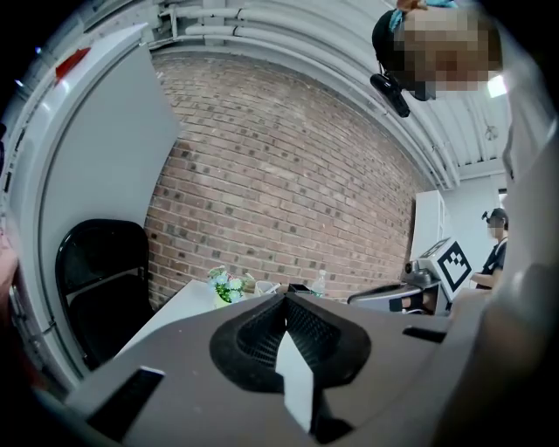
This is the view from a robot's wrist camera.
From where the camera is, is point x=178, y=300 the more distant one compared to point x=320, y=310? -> Yes.
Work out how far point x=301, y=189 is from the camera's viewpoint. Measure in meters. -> 0.753 m.
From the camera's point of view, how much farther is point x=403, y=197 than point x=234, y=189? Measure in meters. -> 0.411 m.
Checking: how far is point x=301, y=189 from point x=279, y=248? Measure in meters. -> 0.361 m.
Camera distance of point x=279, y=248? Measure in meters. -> 0.717 m.
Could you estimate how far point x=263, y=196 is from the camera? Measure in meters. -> 0.694 m.
